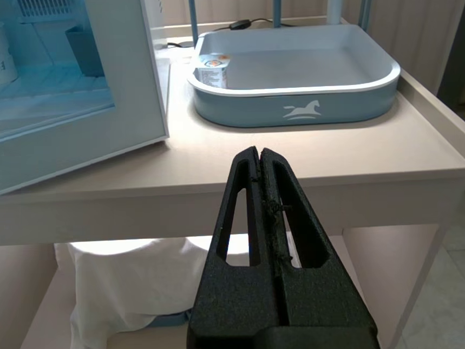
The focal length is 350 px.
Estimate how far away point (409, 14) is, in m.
0.96
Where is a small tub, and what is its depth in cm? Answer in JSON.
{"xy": [312, 73], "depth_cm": 69.5}
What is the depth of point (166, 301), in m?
0.75
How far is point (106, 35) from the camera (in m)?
0.40
